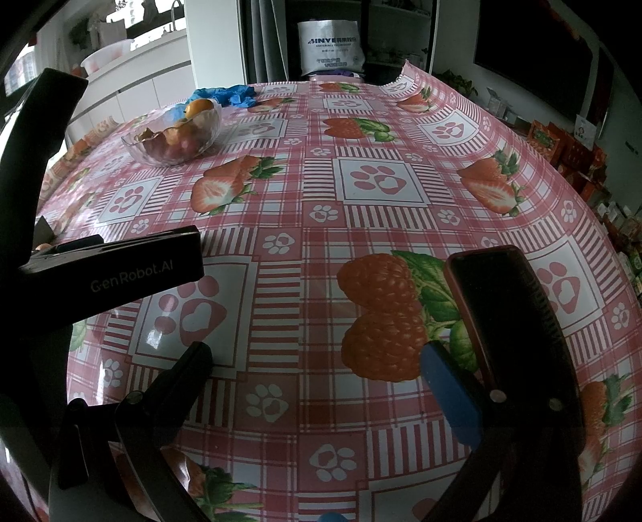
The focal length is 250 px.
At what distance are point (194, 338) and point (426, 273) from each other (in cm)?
13.9

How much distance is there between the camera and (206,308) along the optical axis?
129 mm

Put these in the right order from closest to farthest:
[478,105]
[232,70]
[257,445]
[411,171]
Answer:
[257,445]
[411,171]
[232,70]
[478,105]

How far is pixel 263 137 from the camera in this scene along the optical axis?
252 mm

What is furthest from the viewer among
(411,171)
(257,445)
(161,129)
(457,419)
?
(161,129)

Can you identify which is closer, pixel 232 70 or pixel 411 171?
pixel 411 171

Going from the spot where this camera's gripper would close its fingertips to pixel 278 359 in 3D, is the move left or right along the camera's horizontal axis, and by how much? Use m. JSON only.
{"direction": "left", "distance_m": 0.018}

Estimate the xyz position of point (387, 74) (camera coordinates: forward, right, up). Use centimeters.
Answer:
(116.8, 47.4, 130.6)

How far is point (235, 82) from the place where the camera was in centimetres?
91.5

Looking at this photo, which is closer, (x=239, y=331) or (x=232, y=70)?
(x=239, y=331)

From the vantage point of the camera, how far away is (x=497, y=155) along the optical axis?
193 mm

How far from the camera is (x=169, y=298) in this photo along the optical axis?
0.13m

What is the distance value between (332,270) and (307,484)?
0.11 metres

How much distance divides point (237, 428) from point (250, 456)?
15 mm

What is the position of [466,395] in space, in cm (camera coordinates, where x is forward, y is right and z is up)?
(6.4, 5.1, -4.1)

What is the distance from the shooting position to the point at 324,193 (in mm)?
186

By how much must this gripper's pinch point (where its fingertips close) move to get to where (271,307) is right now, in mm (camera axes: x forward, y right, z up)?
(0, -24, 19)

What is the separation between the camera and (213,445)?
0.09m

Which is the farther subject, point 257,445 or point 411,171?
point 411,171

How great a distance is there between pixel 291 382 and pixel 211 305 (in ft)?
0.20

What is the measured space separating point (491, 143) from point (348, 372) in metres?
0.29

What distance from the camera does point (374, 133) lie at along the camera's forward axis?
0.26 metres

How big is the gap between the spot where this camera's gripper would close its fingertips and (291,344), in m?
0.02

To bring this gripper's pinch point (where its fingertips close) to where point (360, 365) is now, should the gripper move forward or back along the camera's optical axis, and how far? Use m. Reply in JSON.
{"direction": "back", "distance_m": 0.018}

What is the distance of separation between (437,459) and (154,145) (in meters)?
0.33

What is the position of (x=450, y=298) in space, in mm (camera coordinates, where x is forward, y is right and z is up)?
(131, 81, -14)

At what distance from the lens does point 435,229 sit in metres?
0.16
